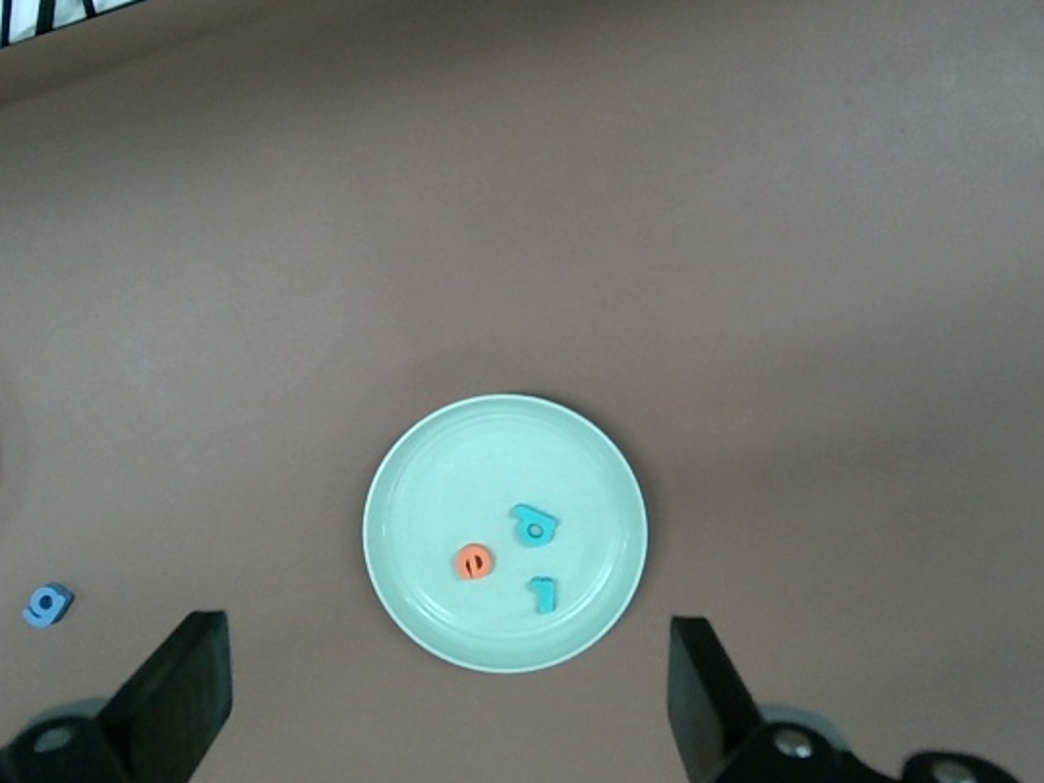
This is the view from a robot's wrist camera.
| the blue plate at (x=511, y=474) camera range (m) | 0.540 |
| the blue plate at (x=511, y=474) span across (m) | 0.198 |
